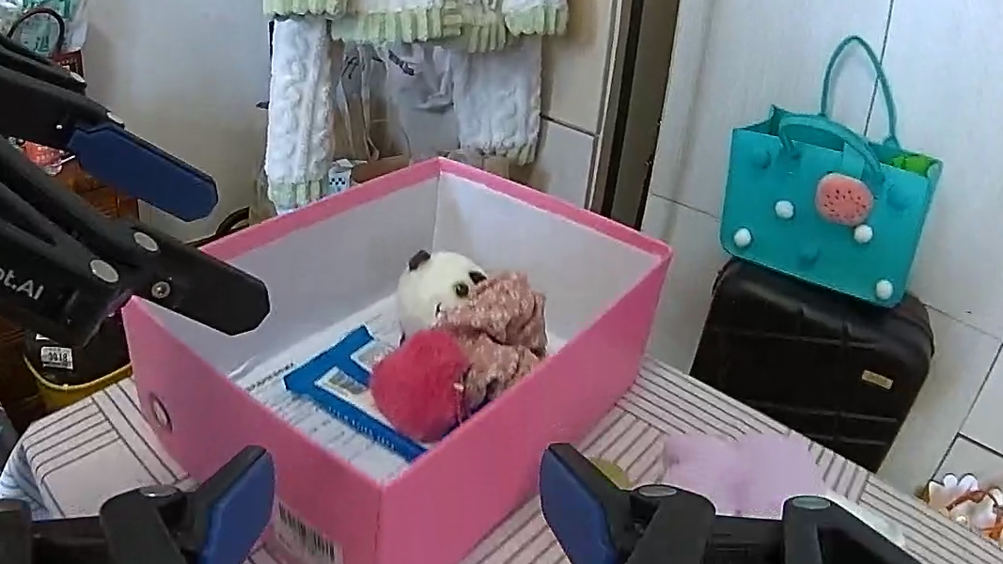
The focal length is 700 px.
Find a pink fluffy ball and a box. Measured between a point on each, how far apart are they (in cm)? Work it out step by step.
Pink fluffy ball: at (419, 383), depth ~ 39.9 cm
Box: at (367, 540), depth ~ 27.2 cm
Gap in the image plane ~ 5.6 cm
Depth gap = 39.9 - 27.2 = 12.7 cm
Straight-line distance = sqrt(gap in the image plane**2 + depth gap**2) = sqrt(5.6**2 + 12.7**2) = 13.9 cm
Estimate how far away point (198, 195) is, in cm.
23.4
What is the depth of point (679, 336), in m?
1.248
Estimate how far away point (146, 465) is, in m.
0.394
